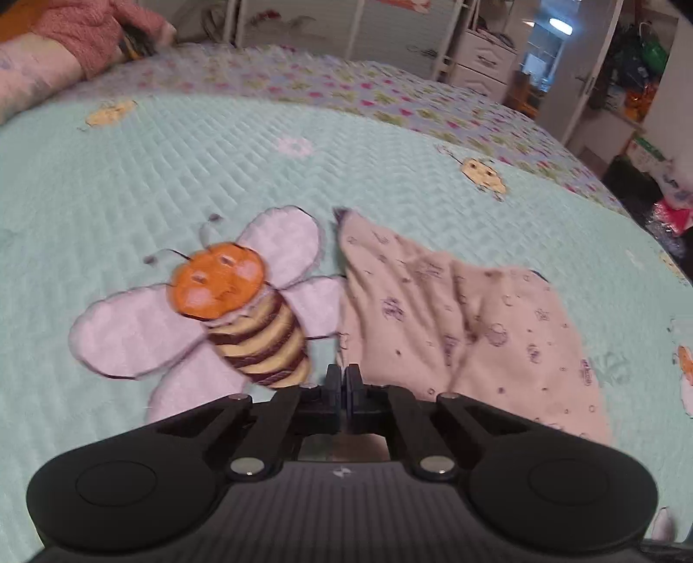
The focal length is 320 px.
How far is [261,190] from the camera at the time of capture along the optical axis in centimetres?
26.0

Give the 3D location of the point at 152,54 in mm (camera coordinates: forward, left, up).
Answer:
(723, 639, 811)

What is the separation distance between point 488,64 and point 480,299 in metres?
2.035

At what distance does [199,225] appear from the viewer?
21.5 cm

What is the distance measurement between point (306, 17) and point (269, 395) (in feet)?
6.615

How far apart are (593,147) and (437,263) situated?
8.176 feet

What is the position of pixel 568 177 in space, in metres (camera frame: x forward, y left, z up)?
(0.556, -0.510, 0.259)

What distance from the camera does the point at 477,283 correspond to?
198mm

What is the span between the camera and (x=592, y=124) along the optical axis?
160.6cm

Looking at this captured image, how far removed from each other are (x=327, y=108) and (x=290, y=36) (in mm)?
1559

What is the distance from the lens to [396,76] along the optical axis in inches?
32.28

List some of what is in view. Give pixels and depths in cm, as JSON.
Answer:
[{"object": "pale green quilted bedspread", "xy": [182, 173], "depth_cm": 25.7}]

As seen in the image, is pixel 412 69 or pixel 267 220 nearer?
pixel 267 220

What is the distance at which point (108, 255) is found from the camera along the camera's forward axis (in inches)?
7.03

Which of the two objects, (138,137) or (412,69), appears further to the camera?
(412,69)

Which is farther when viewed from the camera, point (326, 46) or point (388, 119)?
point (326, 46)

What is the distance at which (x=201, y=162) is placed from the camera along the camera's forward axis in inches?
10.87

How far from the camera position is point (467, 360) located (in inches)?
6.37
